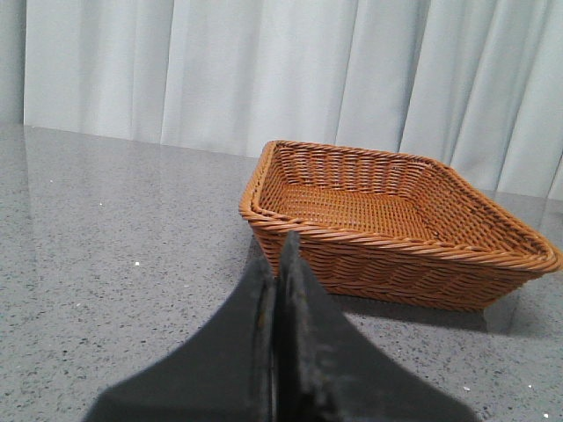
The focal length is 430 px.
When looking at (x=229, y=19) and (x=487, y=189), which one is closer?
(x=229, y=19)

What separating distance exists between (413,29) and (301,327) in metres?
0.738

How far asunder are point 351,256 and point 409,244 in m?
0.040

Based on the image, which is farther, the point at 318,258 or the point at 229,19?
the point at 229,19

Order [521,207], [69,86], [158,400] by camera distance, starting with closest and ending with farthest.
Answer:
1. [158,400]
2. [521,207]
3. [69,86]

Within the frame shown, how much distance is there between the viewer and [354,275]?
0.322 meters

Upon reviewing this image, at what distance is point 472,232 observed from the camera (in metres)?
0.424

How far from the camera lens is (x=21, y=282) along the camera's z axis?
0.308 m

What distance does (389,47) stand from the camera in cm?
72.5

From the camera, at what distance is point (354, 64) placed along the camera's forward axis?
732mm

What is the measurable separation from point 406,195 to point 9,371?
0.497 m

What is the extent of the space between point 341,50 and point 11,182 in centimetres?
52.1

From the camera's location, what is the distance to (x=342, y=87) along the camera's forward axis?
74.5cm

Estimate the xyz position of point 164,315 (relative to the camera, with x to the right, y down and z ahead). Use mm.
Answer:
(-79, 83, 292)

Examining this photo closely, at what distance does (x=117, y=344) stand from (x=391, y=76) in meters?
0.627

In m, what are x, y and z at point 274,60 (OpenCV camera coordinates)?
(-0.012, -0.225, 0.740)

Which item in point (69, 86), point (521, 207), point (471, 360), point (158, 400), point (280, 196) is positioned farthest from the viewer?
point (69, 86)

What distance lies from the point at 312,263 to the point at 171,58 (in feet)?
1.820

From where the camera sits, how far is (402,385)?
0.060m

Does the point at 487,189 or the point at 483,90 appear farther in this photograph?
the point at 487,189

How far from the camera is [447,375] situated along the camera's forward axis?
27.0 cm

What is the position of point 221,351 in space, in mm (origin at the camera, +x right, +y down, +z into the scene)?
(-10, 25, 68)

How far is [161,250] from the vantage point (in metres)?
0.385
